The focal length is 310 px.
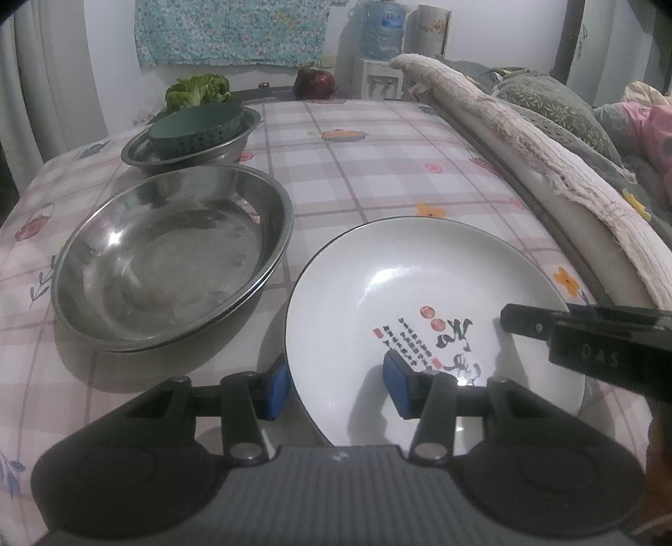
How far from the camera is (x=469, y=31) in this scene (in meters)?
1.46

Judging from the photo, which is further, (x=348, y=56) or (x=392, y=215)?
(x=348, y=56)

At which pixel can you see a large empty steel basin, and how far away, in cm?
(168, 261), 22.1 cm

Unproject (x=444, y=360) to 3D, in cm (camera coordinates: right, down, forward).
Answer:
(6.3, 4.5, 17.3)

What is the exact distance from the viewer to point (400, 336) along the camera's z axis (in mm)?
182

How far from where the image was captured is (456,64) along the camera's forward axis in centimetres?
69.2

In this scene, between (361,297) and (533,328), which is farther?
(361,297)

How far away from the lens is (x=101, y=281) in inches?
7.71

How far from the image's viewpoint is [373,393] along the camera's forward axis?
158 mm

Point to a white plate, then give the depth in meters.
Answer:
(420,273), 0.209 meters

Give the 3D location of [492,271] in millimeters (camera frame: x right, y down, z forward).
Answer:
(111, -10, 204)

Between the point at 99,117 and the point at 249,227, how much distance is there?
68.26 inches

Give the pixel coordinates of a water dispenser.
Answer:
(380, 55)

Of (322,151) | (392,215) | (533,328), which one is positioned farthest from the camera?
(322,151)

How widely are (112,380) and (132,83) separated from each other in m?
2.16

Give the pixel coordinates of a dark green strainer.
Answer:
(198,126)

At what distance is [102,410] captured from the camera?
14.0cm

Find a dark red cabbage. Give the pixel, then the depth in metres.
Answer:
(315,84), 0.581 metres

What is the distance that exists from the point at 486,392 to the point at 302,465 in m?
0.06

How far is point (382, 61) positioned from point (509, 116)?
5.066 feet

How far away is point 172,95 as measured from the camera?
534 mm

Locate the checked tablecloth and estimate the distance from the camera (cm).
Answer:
(378, 168), 32.9 cm

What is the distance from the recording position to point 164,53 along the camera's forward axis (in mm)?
1353
